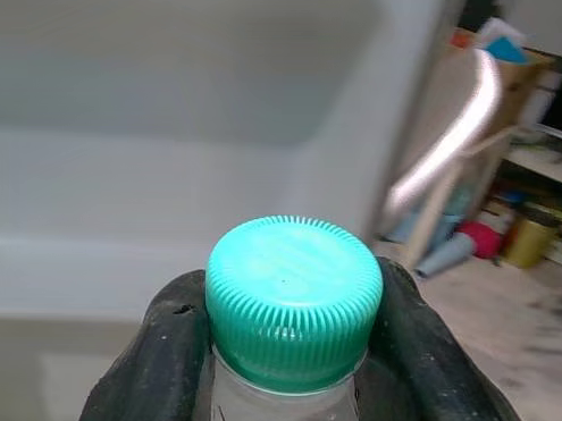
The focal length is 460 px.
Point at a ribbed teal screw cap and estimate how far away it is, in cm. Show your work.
Pixel: (294, 283)
Edges: (206, 295), (375, 314)
Apparent size = sqrt((375 - 206)**2 + (314 - 295)**2) = 170 px
Actual size ~ 2.8 cm
Distance = focal length * actual size / apparent size = 460 * 2.8 / 170 = 7.6 cm
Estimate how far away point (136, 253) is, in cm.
32.4
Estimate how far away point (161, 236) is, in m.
0.33
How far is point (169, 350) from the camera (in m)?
0.07
